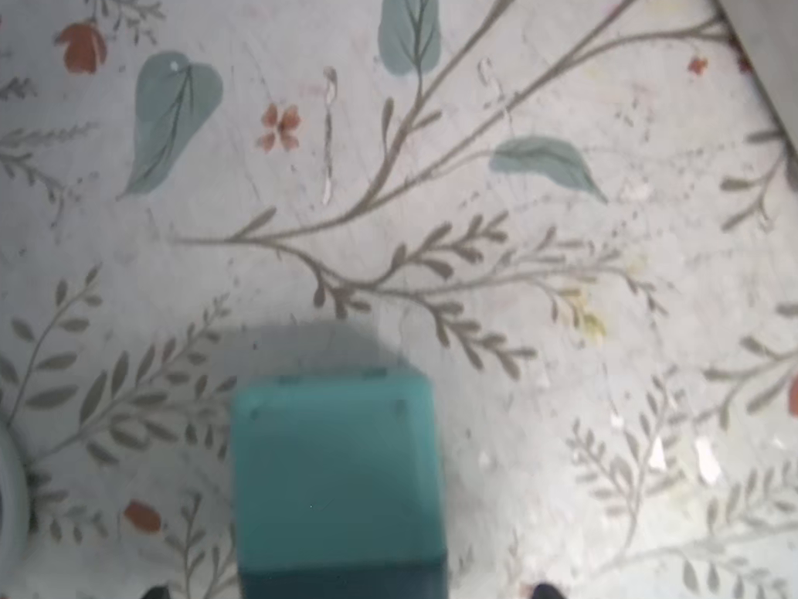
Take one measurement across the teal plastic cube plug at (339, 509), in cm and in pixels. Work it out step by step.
Physical span ≈ 4.1 cm
Edge pixels: (233, 516), (442, 503)
Apparent span = √((442 - 233)² + (516 - 503)²) = 209 px
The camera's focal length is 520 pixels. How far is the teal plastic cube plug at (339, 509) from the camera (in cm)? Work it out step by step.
Depth = focal length · physical span / apparent span = 520 · 4.1 / 209 = 10.2 cm
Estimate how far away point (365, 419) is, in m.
0.100
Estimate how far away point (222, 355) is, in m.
0.124
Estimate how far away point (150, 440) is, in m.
0.126
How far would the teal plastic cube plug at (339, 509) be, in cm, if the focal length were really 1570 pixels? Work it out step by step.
Depth = focal length · physical span / apparent span = 1570 · 4.1 / 209 = 30.8 cm
